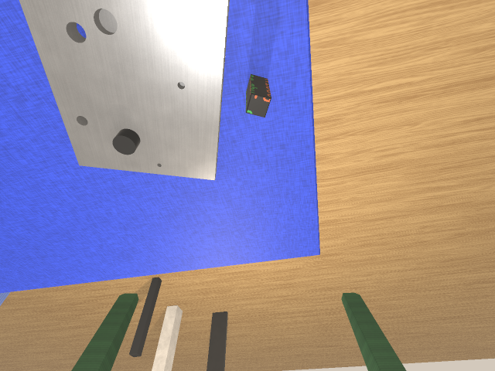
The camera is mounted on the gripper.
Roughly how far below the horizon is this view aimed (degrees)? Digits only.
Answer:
49
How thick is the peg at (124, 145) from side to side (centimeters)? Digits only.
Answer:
2
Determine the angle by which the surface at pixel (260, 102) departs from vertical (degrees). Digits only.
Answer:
90
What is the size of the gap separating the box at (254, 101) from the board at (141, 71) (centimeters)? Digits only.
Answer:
2
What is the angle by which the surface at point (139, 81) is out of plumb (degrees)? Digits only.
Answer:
90
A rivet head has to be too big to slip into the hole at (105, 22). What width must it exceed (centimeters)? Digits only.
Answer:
2
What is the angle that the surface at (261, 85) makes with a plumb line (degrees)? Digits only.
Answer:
0
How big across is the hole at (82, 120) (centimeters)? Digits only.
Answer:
1
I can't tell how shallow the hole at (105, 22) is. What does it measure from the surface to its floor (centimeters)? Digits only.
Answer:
1
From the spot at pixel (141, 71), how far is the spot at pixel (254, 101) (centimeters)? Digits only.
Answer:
11
